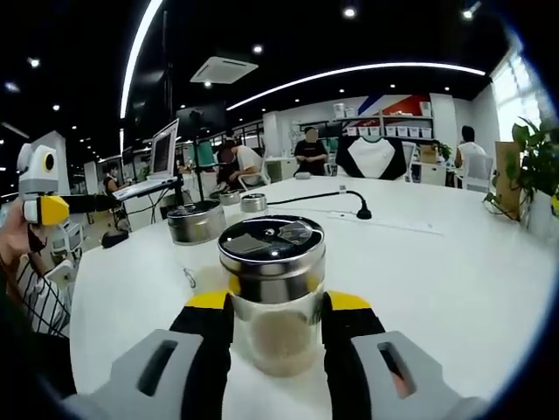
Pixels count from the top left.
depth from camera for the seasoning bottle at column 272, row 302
About 7.5 cm from the camera.
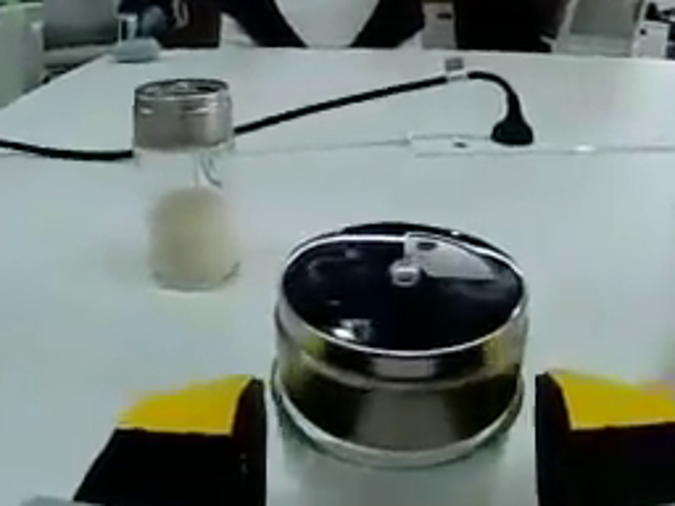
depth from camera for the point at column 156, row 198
About 23.0 cm from the camera.
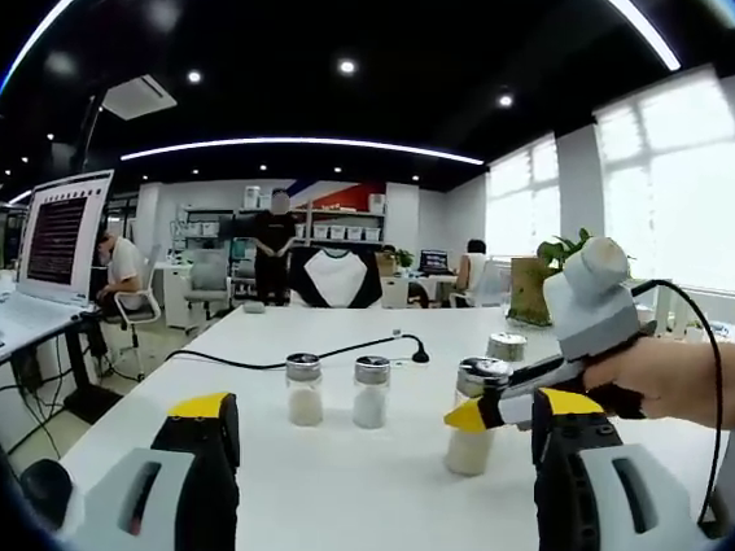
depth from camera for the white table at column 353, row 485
About 20.3 cm from the camera.
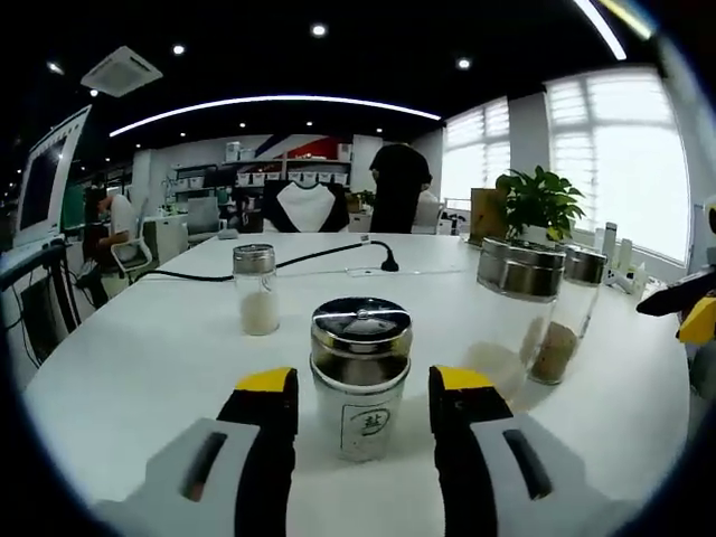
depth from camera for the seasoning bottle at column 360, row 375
About 8.1 cm from the camera.
